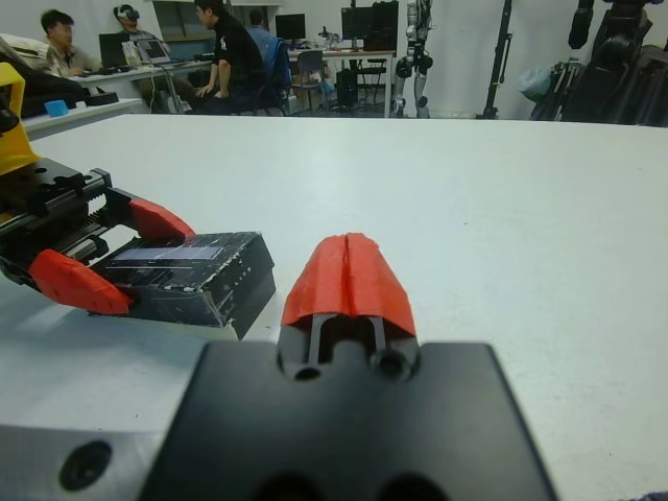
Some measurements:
From where the picture was taken, the white table near column 585, row 188 is about 31 cm away.
From the camera's viewpoint, the farther of the spot at column 41, row 88 and the spot at column 498, row 306 is the spot at column 41, row 88.
Looking through the camera, the spot at column 112, row 367 is about 16 cm away.
The camera is separated from the spot at column 587, row 430 by 12 cm.
